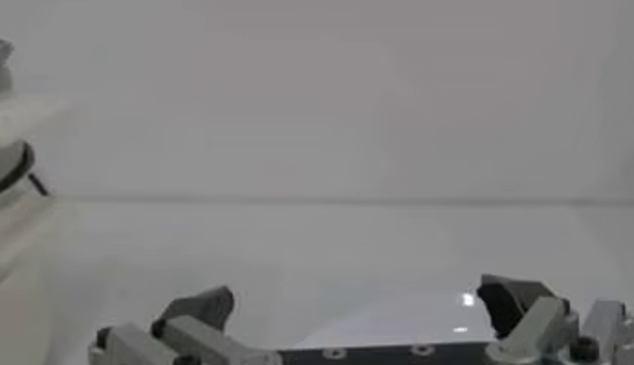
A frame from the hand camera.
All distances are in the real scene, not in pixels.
Point column 220, row 142 is how far from point column 413, row 287? As the crow flies, point column 413, row 287 to point column 220, row 142 is 11.5 in.
Relative to the camera, is point column 220, row 142 nearer than point column 317, row 292? True or false? False
What's the distance to point column 523, row 210 from the camera position? The depth of point column 523, row 210 is 26.6 in.
Along the viewing direction, how far away is point column 365, row 70? The camera depth at point column 365, row 70 is 25.7 in.
Which one is more in the foreground, point column 85, row 149 or point column 625, row 232? Of point column 85, row 149 and point column 625, row 232, the shallower in depth is point column 625, row 232.
What distance separates point column 413, row 287 from the camera? Point column 413, row 287 is at a depth of 20.7 in.
Q: distance between point column 523, row 210 and point column 365, row 70? In the real scene, point column 523, row 210 and point column 365, row 70 are separated by 9.3 in, point to point.
how far is point column 625, row 232 from point column 85, row 149 in real life Point column 85, row 149 and point column 625, row 232 sit about 23.9 in from each other.
